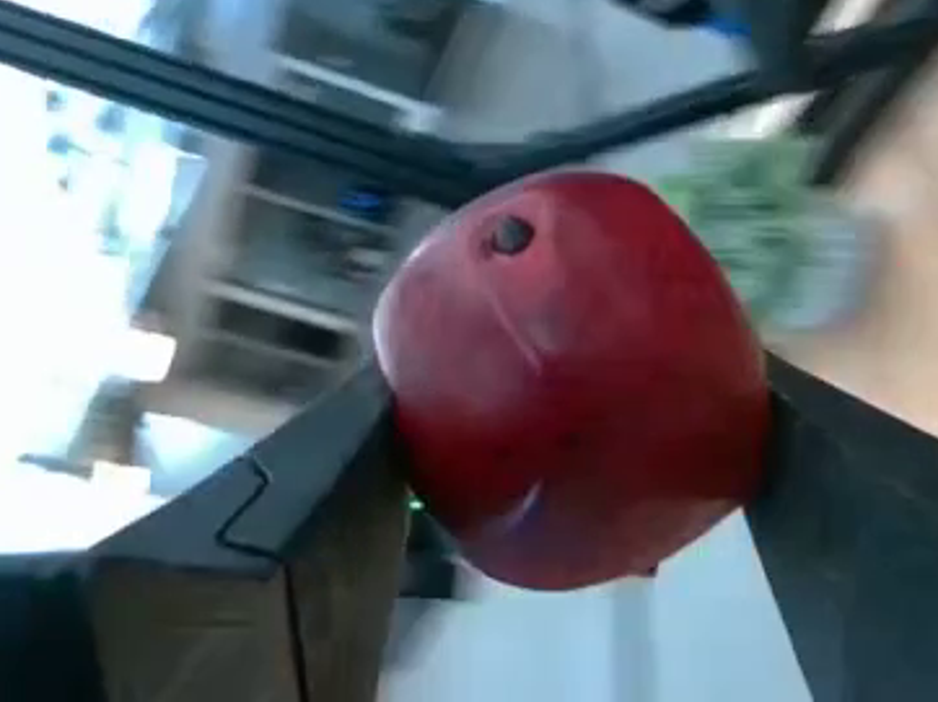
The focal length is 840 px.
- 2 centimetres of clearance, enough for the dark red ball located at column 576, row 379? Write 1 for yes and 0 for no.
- 0
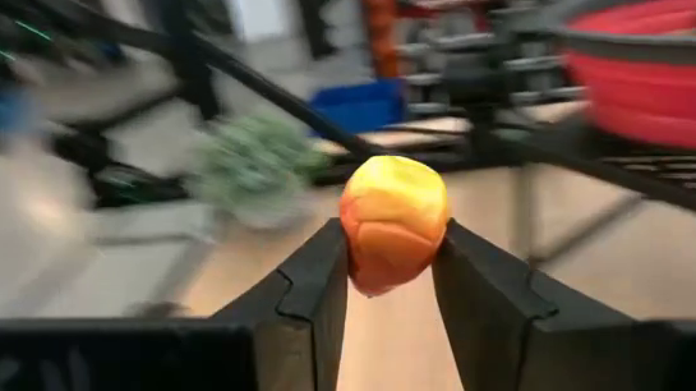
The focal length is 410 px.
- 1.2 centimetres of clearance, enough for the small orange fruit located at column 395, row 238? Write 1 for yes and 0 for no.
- 0
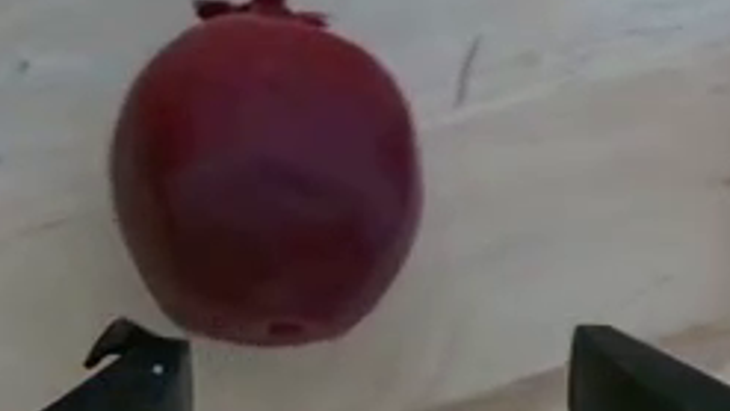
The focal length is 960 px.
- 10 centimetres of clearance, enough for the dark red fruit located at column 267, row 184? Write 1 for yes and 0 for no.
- 1
